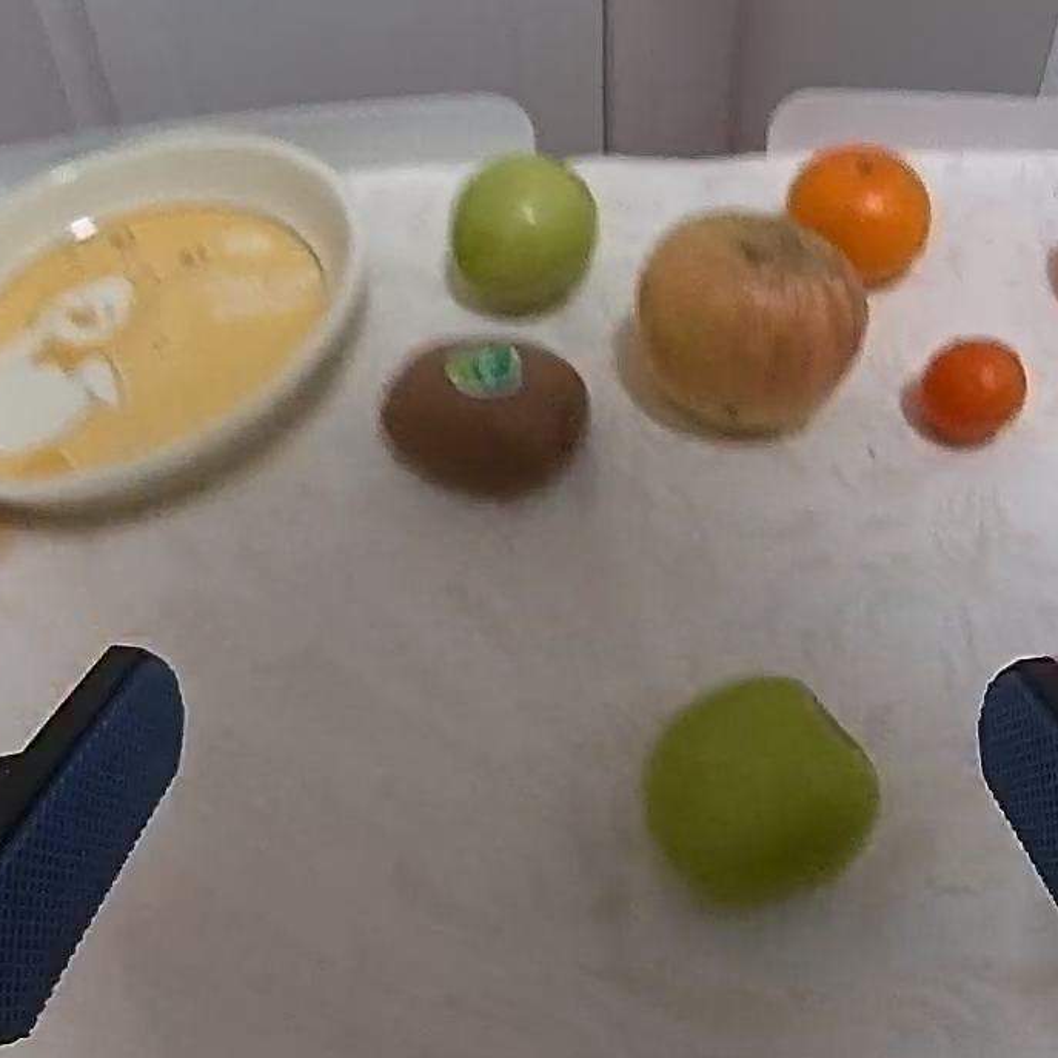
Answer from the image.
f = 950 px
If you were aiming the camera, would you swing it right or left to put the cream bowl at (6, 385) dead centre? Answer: left
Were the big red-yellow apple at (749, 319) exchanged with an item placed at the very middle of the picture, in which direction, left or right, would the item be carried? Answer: right
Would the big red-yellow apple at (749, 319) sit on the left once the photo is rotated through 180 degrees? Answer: yes
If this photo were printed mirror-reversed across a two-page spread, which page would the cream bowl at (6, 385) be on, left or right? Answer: right
